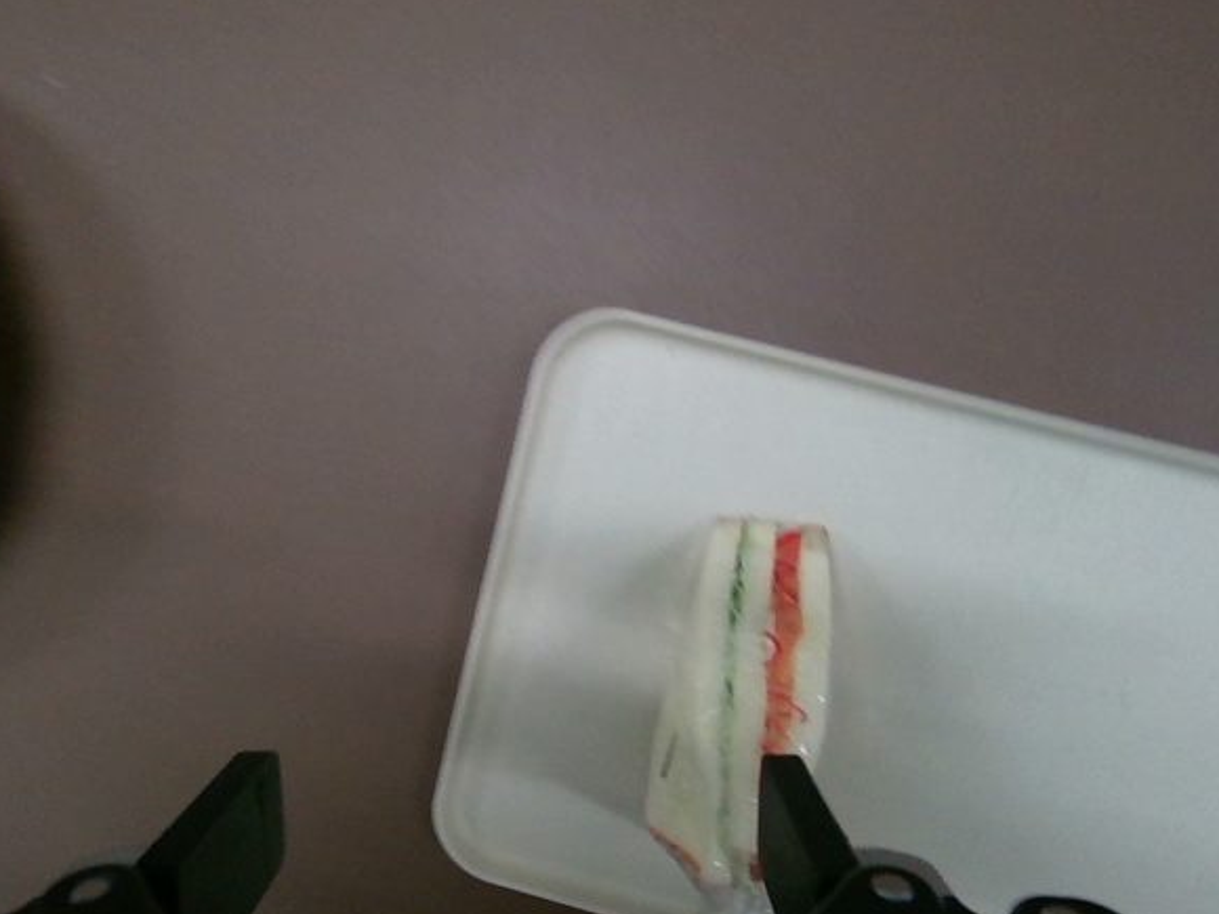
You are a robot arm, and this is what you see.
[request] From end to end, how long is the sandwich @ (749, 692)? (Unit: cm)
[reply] Around 14.7 centimeters long.
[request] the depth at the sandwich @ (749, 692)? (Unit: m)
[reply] Its depth is about 0.303 meters.
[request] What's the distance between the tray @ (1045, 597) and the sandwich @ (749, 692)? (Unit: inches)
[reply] The distance is about 5.6 inches.
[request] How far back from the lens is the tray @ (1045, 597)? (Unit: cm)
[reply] It's 34.3 centimeters away.
